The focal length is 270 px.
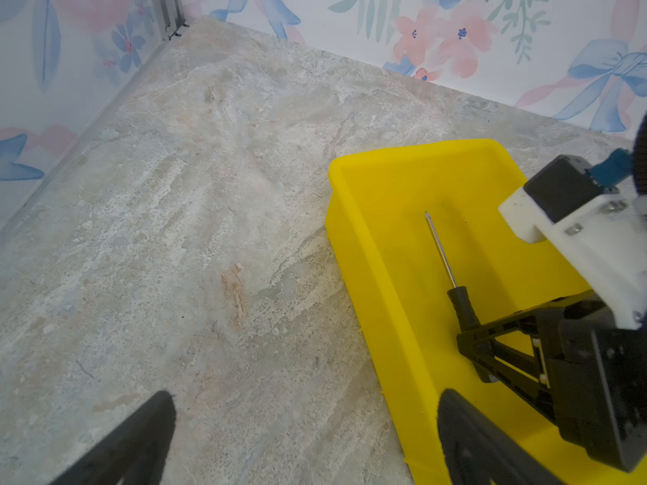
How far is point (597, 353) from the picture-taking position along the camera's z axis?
13.8cm

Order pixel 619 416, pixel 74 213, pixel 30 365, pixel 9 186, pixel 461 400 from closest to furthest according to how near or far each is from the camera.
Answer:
pixel 461 400 → pixel 619 416 → pixel 30 365 → pixel 74 213 → pixel 9 186

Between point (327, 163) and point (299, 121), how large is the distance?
0.238ft

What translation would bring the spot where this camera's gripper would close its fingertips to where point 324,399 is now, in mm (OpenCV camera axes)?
(7, 63, 120)

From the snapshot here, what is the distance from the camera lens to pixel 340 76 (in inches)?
16.61

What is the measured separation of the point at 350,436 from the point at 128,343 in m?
0.18

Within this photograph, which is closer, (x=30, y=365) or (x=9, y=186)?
(x=30, y=365)

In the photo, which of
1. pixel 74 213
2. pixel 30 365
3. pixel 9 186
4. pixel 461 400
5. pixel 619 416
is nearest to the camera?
pixel 461 400

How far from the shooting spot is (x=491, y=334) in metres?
0.21

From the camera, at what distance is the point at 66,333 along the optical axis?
0.650ft

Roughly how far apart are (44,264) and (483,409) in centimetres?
38.7

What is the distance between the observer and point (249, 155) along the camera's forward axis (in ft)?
1.03

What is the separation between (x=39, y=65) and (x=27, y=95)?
3.3 centimetres

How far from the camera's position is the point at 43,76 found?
283 millimetres

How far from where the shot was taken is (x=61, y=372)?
0.19 metres

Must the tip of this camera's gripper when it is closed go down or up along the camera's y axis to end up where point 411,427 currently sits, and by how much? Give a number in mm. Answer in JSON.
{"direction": "down", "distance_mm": 62}

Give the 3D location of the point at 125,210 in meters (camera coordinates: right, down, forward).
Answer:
(-0.194, -0.029, 0.255)

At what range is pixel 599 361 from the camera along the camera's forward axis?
0.450ft

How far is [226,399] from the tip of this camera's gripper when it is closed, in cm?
13.9

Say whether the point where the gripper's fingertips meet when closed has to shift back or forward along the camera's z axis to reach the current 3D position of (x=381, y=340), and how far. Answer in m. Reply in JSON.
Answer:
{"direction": "forward", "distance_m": 0.111}

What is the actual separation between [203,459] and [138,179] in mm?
247

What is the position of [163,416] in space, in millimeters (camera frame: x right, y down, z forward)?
(-50, 51, 82)

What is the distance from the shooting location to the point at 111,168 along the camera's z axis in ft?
0.90

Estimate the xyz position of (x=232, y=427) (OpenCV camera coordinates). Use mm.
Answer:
(-67, 126, 192)

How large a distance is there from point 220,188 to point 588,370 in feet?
1.00

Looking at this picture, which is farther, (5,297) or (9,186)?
(9,186)

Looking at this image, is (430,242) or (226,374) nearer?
(226,374)
